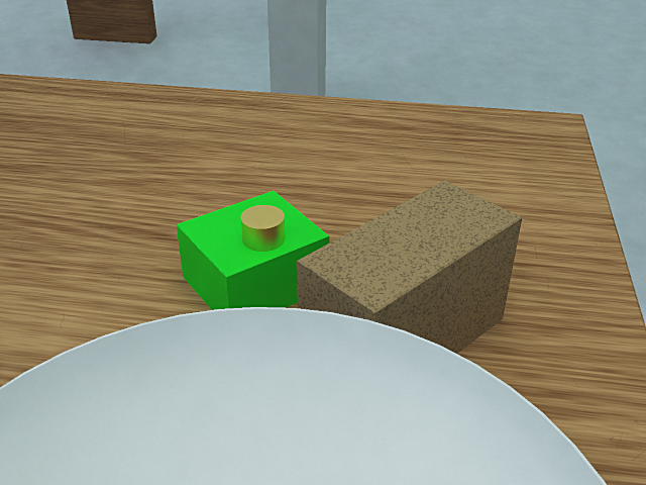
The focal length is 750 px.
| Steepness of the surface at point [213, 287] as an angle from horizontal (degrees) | 90 |
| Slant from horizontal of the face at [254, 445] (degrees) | 36 |
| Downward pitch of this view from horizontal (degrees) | 36 |
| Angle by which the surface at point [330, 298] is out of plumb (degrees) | 0 |
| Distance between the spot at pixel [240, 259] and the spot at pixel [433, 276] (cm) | 12 |
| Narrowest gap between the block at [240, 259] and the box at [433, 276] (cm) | 4 |
